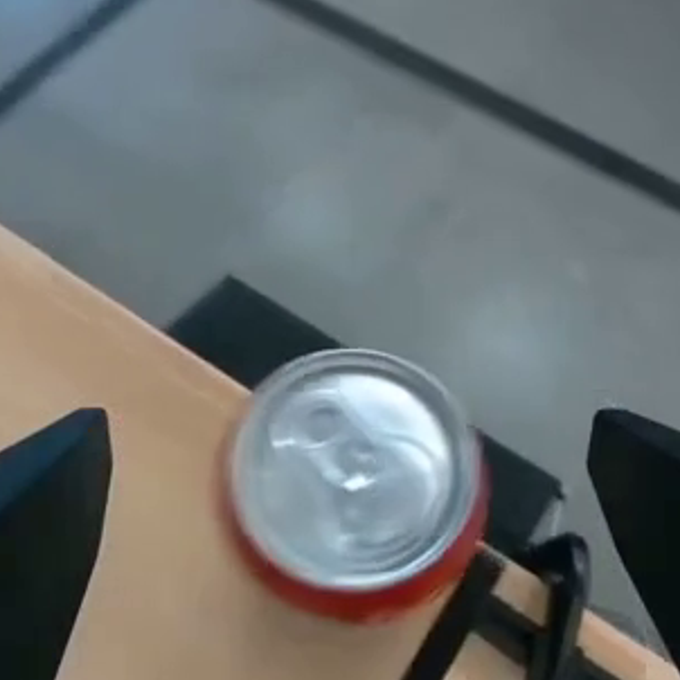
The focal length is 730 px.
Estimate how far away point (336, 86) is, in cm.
169.5
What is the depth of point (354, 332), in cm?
138.4
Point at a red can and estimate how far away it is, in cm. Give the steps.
Position in the image: (356, 487)
Edge pixels: (224, 485), (485, 485)
Size in the image = 485 - 224 = 261 px
True size ≈ 6.0 cm
Distance from the camera = focal length × true size / size in the image = 730 × 6.0 / 261 = 16.8 cm
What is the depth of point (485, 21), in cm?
178.0
